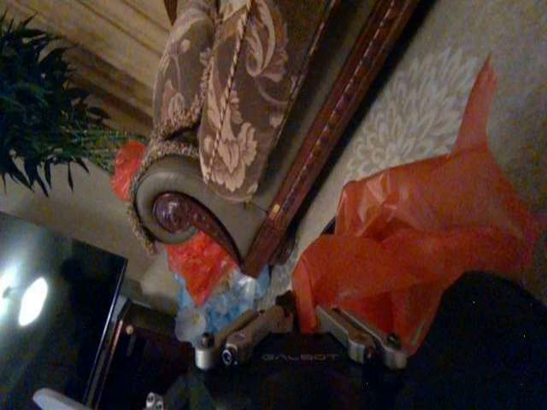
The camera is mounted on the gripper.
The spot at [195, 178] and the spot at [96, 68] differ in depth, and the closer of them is the spot at [195, 178].
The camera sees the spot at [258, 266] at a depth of 1.13 meters.
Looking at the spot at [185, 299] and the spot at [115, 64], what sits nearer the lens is the spot at [185, 299].
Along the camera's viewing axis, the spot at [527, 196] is 0.41 meters out.
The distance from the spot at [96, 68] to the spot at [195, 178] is 1.90 meters.
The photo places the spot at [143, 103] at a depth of 2.39 meters.
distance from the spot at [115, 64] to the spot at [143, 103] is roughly 0.29 meters
